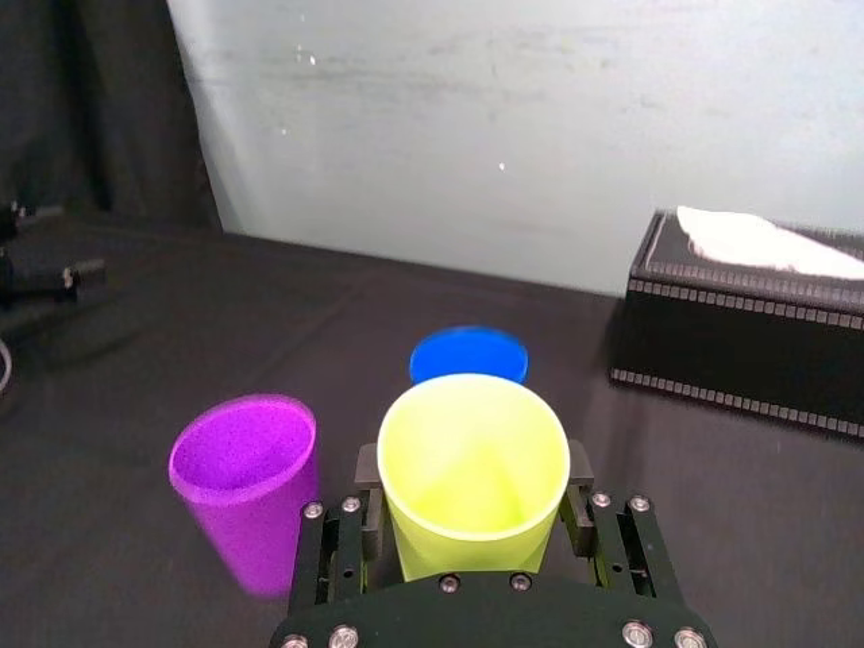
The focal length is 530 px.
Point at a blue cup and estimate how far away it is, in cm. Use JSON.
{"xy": [467, 358], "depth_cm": 31.8}
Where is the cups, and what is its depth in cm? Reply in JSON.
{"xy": [474, 459], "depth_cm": 18.9}
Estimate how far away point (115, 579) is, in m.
0.273
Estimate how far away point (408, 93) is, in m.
0.780
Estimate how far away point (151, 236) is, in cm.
69.6
